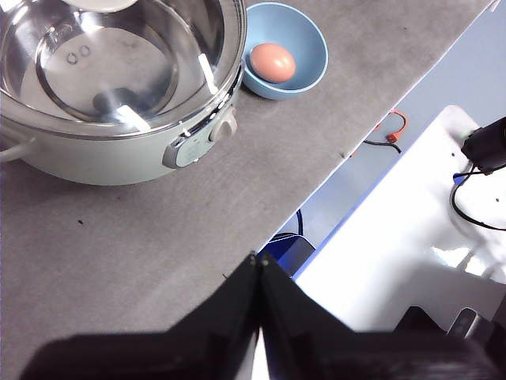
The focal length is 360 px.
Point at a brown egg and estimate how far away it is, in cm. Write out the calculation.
Location: (273, 63)
Opposite edges: (251, 62), (295, 62)
Apparent size = 295 − 251 = 44 px
Actual size ≈ 5.5 cm
Distance = focal length × actual size / apparent size = 360 × 5.5 / 44 = 45.0 cm
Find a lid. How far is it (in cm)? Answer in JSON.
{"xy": [132, 70], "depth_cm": 37.8}
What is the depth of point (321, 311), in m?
0.087
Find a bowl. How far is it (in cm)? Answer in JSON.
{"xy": [274, 23], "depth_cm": 44.9}
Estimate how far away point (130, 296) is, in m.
0.359
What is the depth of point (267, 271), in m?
0.111
